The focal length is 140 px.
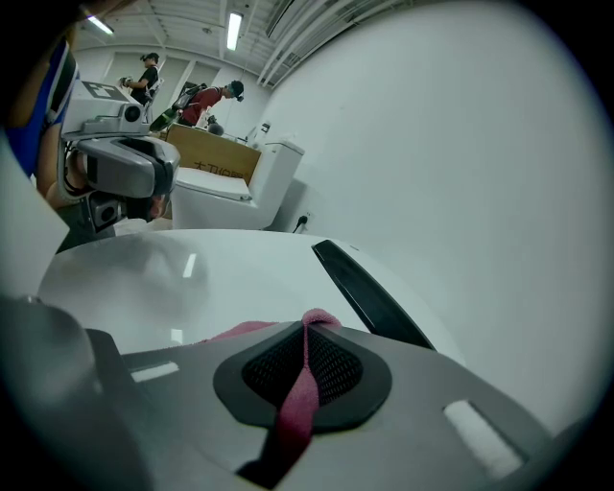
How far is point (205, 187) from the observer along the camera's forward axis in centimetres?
50.5

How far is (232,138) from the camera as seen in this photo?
0.879 m

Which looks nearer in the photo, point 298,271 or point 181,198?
point 298,271

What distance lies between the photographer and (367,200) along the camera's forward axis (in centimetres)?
45.8

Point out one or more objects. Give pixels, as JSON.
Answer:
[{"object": "cloth", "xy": [305, 385]}]

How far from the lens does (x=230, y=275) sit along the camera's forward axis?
14.7 cm

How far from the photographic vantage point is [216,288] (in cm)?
12.8

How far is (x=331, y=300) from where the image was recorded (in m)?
0.168

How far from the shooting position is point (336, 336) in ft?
0.265

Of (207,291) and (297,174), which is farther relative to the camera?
(297,174)

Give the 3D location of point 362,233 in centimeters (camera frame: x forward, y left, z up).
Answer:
(46.4, -18.3, 5.5)

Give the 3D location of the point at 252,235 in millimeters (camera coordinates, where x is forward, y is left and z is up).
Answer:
(227, 89, 24)

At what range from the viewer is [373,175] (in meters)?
0.446

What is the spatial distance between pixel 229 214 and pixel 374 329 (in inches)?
27.19

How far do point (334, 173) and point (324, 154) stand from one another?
0.165 metres

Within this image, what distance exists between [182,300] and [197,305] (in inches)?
0.58

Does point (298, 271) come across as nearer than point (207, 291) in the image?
No

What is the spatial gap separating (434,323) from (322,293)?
219 mm
